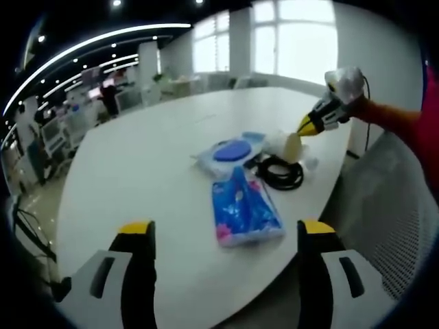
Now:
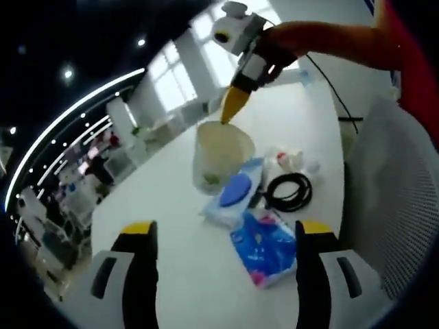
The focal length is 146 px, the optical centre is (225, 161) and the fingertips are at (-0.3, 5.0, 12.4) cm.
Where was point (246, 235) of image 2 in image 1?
[228, 189]
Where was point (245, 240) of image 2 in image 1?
[226, 193]
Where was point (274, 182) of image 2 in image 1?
[271, 160]
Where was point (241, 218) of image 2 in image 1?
[229, 174]
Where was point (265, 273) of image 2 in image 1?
[232, 230]
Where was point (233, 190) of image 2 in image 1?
[231, 150]
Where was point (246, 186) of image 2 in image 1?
[244, 152]
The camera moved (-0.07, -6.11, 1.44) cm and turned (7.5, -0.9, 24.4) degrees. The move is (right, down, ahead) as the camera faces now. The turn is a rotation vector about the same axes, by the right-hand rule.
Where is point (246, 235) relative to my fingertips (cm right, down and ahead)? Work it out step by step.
Match in image 1: (228, 189)
Lens distortion: too large to triangulate
Estimated depth ≈ 23.9 cm
Right of the camera ≈ 3.8 cm
Down from the camera ≈ 13.5 cm
From the fingertips = (right, down, depth) - fingertips = (3.8, 13.5, 23.9) - (-0.3, 5.0, 12.4) = (4.1, 8.5, 11.5) cm
Between the fingers? no
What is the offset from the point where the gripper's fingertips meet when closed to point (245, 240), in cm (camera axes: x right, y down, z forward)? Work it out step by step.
Match in image 1: (226, 193)
Lens distortion: too large to triangulate
Estimated depth ≈ 23.2 cm
Right of the camera ≈ 3.7 cm
Down from the camera ≈ 14.3 cm
From the fingertips = (right, down, depth) - fingertips = (3.7, 14.3, 23.2) - (-0.3, 5.0, 12.4) = (4.0, 9.3, 10.8) cm
Between the fingers? no
